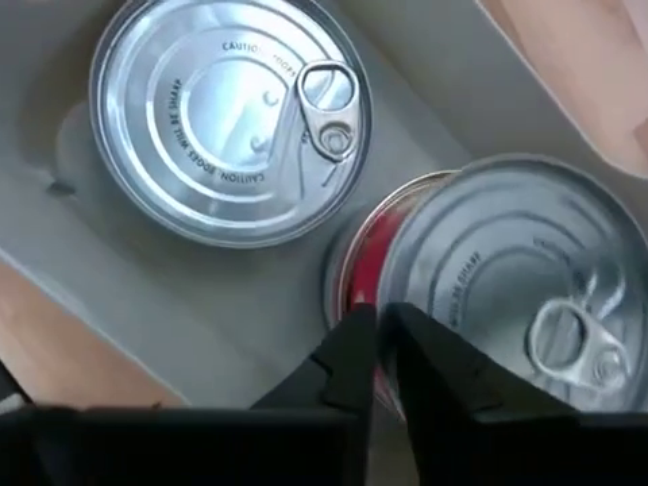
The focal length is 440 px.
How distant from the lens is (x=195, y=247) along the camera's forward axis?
16.9cm

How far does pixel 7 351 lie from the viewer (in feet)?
0.517

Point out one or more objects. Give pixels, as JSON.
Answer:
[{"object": "red-sided can", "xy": [504, 311]}]

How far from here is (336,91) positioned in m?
0.155

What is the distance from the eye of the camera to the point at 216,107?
14.9 cm

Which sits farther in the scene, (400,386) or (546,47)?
(546,47)

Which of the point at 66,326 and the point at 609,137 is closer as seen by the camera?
the point at 66,326

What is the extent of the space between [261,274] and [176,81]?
7.6 centimetres

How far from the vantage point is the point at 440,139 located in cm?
18.3

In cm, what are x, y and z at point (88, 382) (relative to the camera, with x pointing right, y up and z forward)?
(-8.5, -5.1, 16.2)

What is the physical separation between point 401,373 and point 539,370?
0.138ft

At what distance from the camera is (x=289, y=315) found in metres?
0.179

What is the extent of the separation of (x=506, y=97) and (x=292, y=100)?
7.3cm

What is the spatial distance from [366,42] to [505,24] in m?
0.071

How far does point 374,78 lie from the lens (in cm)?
17.9

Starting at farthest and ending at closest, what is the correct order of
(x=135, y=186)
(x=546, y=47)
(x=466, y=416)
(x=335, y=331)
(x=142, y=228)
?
(x=546, y=47)
(x=142, y=228)
(x=135, y=186)
(x=335, y=331)
(x=466, y=416)

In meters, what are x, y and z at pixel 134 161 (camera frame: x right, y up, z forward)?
(-0.061, 0.026, 0.144)

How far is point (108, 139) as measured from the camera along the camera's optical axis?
5.58 inches
